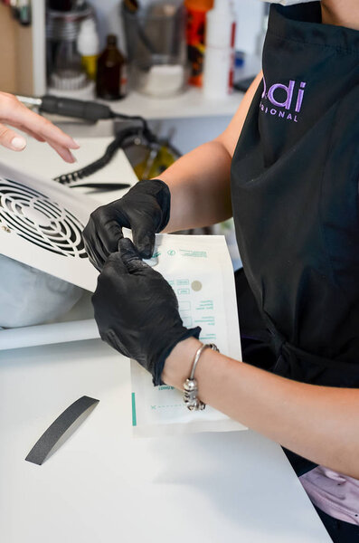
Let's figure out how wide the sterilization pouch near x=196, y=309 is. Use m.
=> about 0.126 metres
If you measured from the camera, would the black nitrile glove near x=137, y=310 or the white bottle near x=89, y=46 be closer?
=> the black nitrile glove
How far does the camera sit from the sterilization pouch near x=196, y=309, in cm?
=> about 115.3 centimetres
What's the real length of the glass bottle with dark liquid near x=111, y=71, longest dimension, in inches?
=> about 5.0 inches
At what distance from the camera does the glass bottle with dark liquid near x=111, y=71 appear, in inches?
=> about 78.1 inches
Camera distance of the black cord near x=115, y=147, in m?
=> about 1.716 metres
